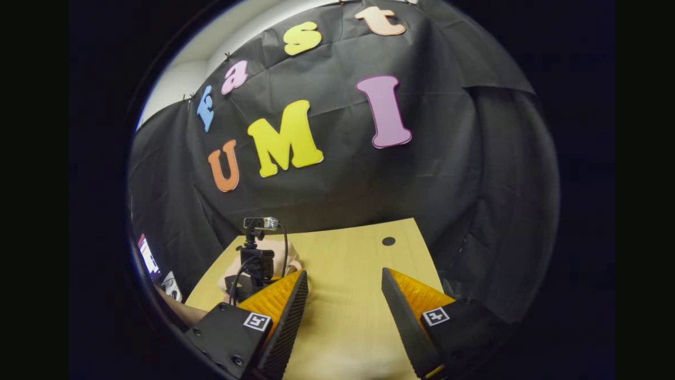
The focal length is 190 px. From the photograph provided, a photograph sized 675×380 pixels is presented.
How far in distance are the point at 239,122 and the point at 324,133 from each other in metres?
0.500

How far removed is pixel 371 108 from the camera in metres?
0.693

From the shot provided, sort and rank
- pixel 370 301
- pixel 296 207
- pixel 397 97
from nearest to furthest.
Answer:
1. pixel 370 301
2. pixel 397 97
3. pixel 296 207

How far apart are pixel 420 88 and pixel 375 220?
74.9 centimetres

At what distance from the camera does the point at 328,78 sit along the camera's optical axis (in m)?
0.682

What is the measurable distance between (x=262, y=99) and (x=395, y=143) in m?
0.674

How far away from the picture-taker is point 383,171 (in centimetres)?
79.6

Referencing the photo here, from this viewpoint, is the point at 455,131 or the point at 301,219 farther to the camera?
the point at 301,219

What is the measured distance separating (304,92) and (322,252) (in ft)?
2.666

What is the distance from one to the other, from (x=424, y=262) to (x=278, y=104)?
3.176 feet

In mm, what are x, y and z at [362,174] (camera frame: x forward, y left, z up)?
(805, -107, 81)

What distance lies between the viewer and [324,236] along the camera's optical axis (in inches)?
35.63

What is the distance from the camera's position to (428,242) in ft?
2.932

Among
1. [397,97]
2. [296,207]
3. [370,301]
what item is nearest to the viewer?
[370,301]

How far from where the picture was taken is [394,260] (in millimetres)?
620

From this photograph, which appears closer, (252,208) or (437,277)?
(437,277)

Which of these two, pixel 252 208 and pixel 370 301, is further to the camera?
pixel 252 208

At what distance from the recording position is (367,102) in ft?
2.251

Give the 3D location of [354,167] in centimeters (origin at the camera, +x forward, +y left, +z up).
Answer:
(79.7, -7.2, 11.0)

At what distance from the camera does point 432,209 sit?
822 millimetres

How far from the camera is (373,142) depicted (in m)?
0.745

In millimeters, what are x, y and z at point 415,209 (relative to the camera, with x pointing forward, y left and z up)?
(837, -371, -95)

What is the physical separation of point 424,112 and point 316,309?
0.955 metres
